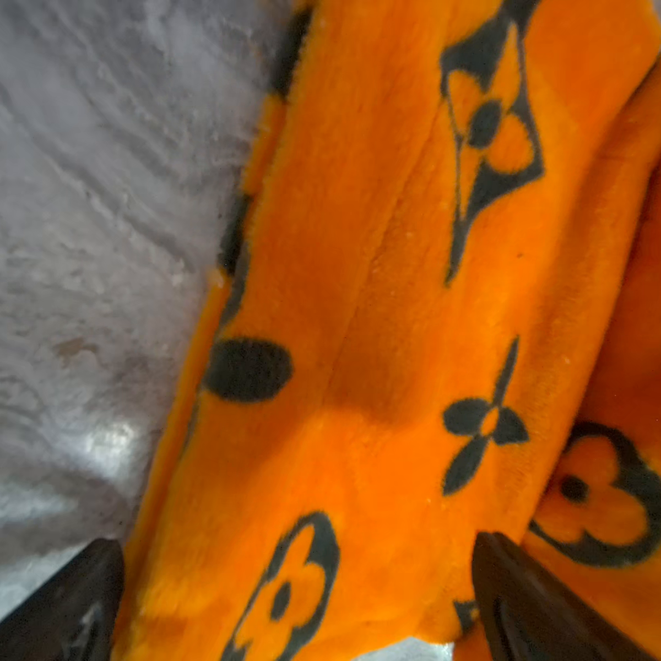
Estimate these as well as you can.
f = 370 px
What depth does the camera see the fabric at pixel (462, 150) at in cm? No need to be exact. 10
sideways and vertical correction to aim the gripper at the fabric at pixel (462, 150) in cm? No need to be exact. 4 to the right, 8 up
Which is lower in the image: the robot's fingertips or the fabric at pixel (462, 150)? the robot's fingertips
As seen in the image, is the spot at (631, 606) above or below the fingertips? below
